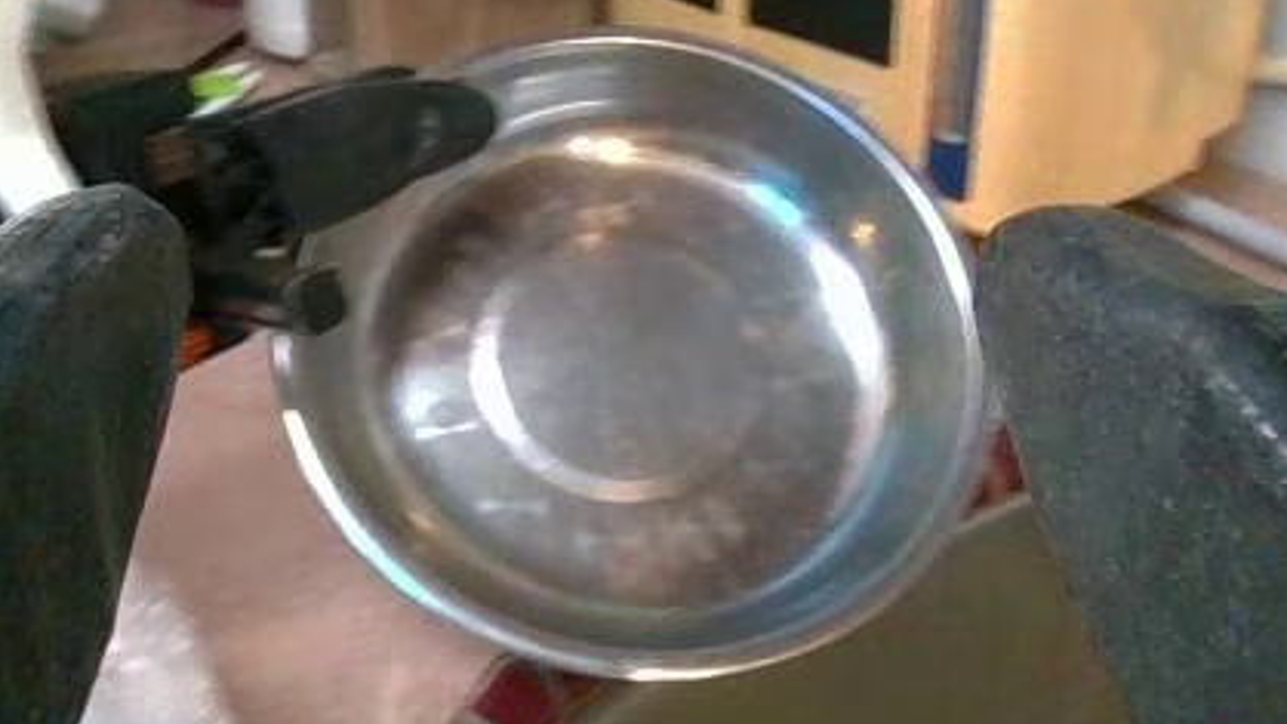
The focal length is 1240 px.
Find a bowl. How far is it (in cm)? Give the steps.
Pixel: (638, 405)
Endpoints: (442, 611), (856, 118)
Span in pixels = √((856 - 442)² + (611 - 118)²) = 644 px
True span ≈ 14.1 cm
Depth = focal length × true span / span in pixels = 1240 × 14.1 / 644 = 27.1 cm
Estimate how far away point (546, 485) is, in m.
0.285
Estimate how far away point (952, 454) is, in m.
0.268
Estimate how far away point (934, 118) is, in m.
0.384
